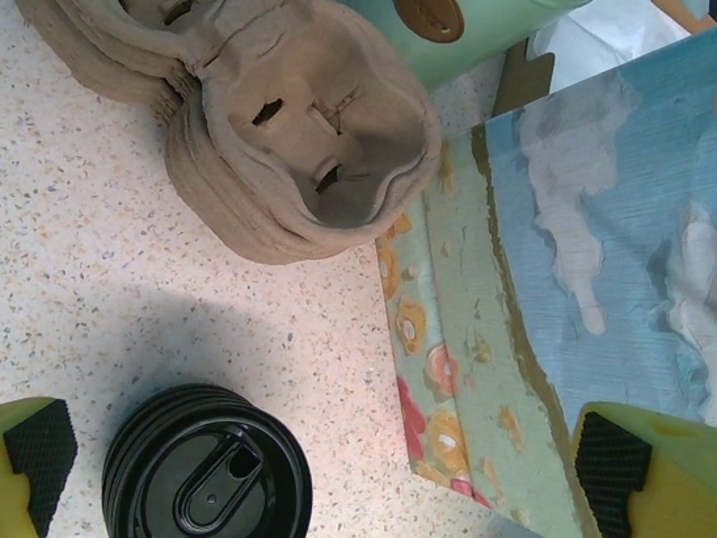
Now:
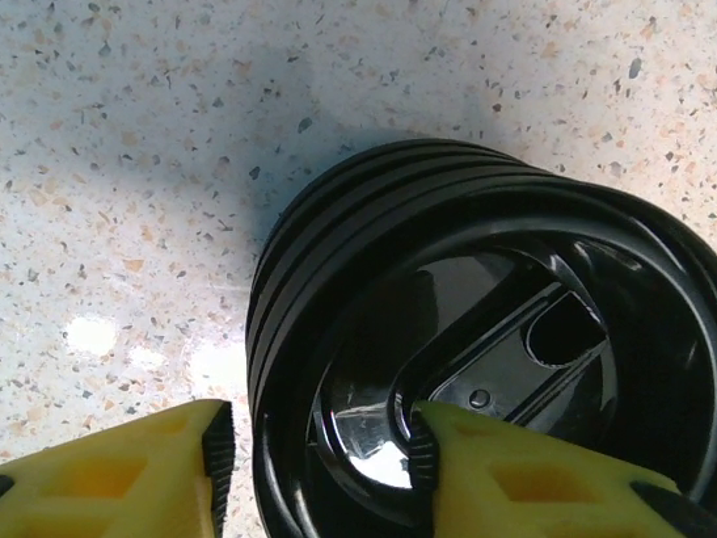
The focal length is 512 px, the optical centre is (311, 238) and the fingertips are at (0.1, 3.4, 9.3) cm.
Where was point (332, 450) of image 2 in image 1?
[145, 532]
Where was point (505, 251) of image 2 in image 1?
[216, 430]
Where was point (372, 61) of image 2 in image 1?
[167, 346]
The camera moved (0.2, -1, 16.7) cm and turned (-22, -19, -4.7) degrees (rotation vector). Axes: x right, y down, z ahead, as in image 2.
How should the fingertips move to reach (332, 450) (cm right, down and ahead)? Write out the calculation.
In image 1: (145, 532)
Lens distortion: small
With the camera's turn undone = (145, 532) rotated by (22, 19, 4.7) degrees = (319, 294)
Disparity in y = 294 - 450 = -156 px
Pixels from centre = 294 - 238 = 56 px
Depth = (focal length × move down - pixels from centre × move ahead) / disparity = (512 × (-1) - 56 × 16.7) / (-156) = (-512 - 935.2) / (-156) = -1447.2 / (-156) = 9.3 cm
Right of the camera = (x - centre x) × depth / focal length = (332 - 311) × 9.3 / 512 = 0.4 cm
Down from the camera = (y - centre y) × depth / focal length = (450 - 238) × 9.3 / 512 = 3.9 cm
Offset = (right, down, depth) - fingertips = (0.4, 3.9, 9.3) - (0.1, 3.4, 9.3) = (0.3, 0.5, 0.0) cm
If I closed now, would that point be between the fingertips? yes
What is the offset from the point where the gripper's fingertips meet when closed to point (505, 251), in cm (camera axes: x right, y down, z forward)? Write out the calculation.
In image 1: (216, 430)
Lens distortion: small
With the camera's turn undone = (216, 430) rotated by (22, 19, 4.7) degrees = (383, 222)
Disparity in x = 383 - 505 = -122 px
Pixels from centre = 383 - 311 = 72 px
Depth = (focal length × move right - pixels from centre × move ahead) / disparity = (512 × 0.2 - 72 × 16.7) / (-122) = (102.4 - 1202.4) / (-122) = -1100 / (-122) = 9.0 cm
Right of the camera = (x - centre x) × depth / focal length = (505 - 311) × 9.0 / 512 = 3.4 cm
Down from the camera = (y - centre y) × depth / focal length = (251 - 238) × 9.0 / 512 = 0.2 cm
Offset = (right, down, depth) - fingertips = (3.4, 0.2, 9.0) - (0.1, 3.4, 9.3) = (3.3, -3.2, -0.3) cm
If I closed now, would that point be between the fingertips? no
